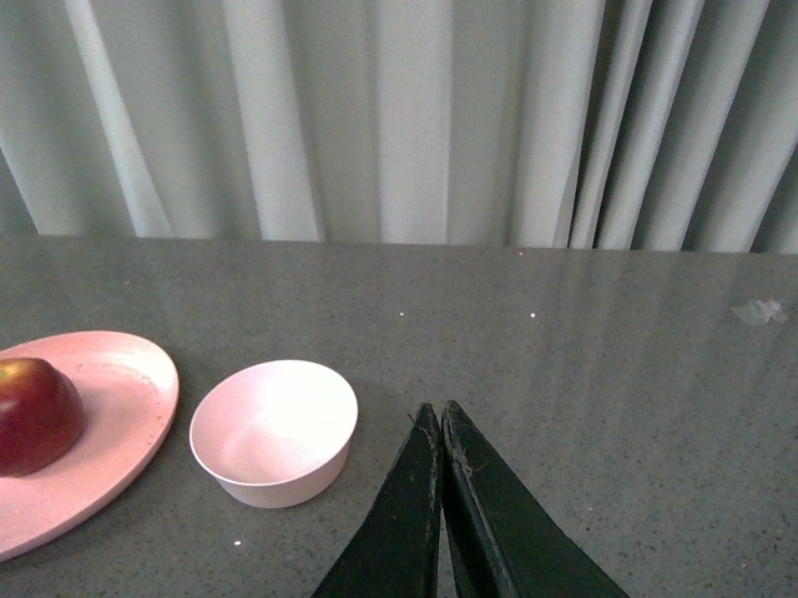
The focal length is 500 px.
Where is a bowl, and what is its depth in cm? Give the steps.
Location: (269, 432)
Edge pixels: (221, 485), (334, 373)
Size in the image = √((334 − 221)² + (485 − 373)²) = 159 px
True size ≈ 12.2 cm
Distance = focal length × true size / size in the image = 500 × 12.2 / 159 = 38.4 cm
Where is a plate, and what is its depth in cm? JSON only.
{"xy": [122, 374], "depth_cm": 46.6}
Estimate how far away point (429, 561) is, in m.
0.061
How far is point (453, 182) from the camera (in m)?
0.649
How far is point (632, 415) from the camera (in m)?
0.426
